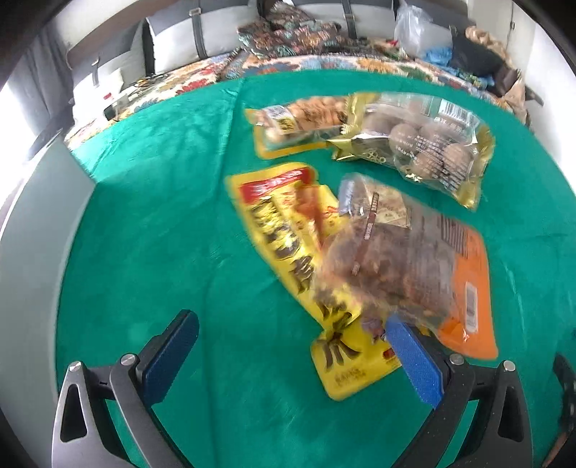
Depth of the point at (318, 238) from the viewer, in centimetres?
About 11.8 centimetres.
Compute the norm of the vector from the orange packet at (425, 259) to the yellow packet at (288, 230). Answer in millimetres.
About 76 millimetres.
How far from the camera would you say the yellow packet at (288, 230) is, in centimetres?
About 12.4 centimetres.
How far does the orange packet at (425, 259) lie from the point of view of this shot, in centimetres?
About 9.7 centimetres.
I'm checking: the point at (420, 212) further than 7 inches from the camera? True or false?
False.
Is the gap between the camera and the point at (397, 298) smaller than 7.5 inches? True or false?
True.
